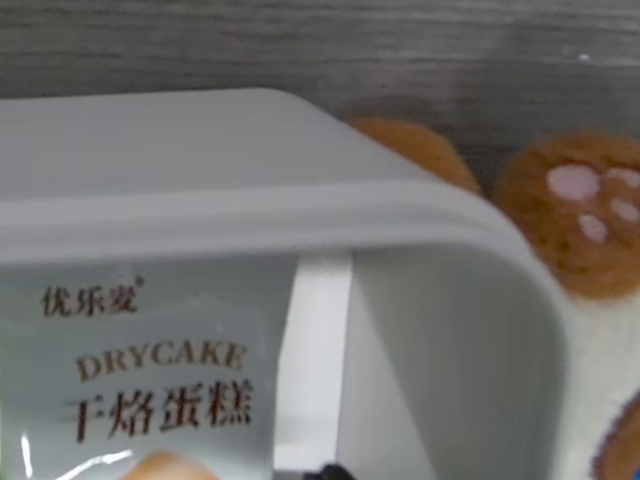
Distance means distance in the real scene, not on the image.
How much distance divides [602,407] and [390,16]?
72mm

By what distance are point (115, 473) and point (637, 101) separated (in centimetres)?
12.7

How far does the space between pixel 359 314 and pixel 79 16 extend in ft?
0.261

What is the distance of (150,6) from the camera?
10.8 centimetres

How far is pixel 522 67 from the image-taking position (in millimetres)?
142

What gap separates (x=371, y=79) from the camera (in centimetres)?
13.0

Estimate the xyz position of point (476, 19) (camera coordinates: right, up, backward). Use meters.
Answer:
(0.029, 0.041, -0.134)

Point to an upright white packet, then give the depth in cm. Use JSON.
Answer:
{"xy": [137, 445], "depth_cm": 10.2}

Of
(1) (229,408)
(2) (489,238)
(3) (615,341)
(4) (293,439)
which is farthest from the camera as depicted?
(4) (293,439)

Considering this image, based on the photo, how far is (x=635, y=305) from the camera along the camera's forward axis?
0.415 feet

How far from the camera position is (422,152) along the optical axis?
13.0 cm

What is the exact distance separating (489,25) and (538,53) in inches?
0.49

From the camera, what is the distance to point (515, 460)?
101 mm

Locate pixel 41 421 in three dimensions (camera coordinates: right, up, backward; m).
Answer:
(-0.043, -0.027, -0.095)

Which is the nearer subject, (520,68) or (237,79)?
(237,79)

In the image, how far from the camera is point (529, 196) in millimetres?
126

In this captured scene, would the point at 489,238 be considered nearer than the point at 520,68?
Yes

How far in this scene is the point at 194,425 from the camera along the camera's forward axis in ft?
0.341
